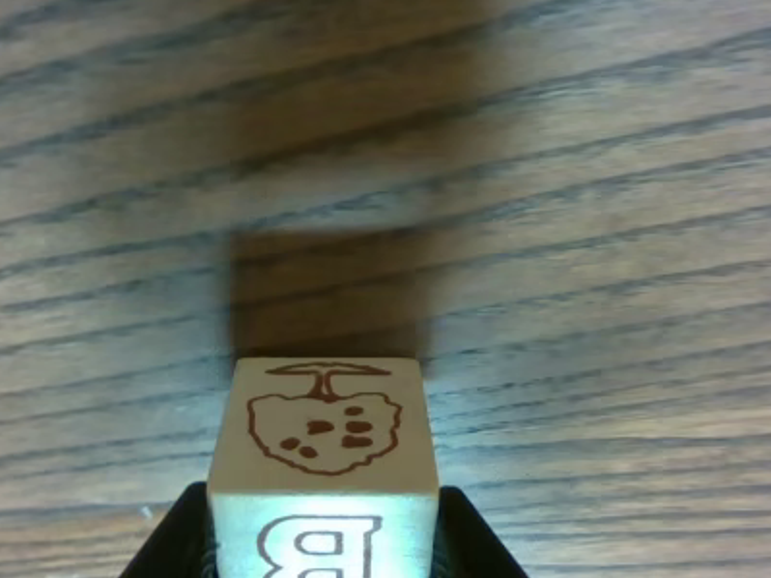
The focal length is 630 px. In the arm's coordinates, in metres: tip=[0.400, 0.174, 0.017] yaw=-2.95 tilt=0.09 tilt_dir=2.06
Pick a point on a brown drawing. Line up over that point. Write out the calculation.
Brown drawing: at (321, 430)
Spot straight below the gripper: (346, 519)
Offset right in the image ≈ -0.003 m
Offset up in the image ≈ 0.016 m
Image right, in the arm's axes = (cos(yaw), sin(yaw)) = (cos(-2.95), sin(-2.95)) = (-0.982, -0.190)
Image up, in the arm's axes = (-sin(yaw), cos(yaw)) = (0.190, -0.982)
Move = offset right × image right + offset up × image up = -0.003 × (-0.982, -0.190) + 0.016 × (0.190, -0.982) = (0.006, -0.015) m
Target = tip + move = (0.400, 0.174) + (0.006, -0.015) = (0.406, 0.159) m
Distance to move = √(0.006² + (-0.015)²) = 0.016 m
Lined up before moving (within 0.02 m)? 0.016 < 0.02, so yes
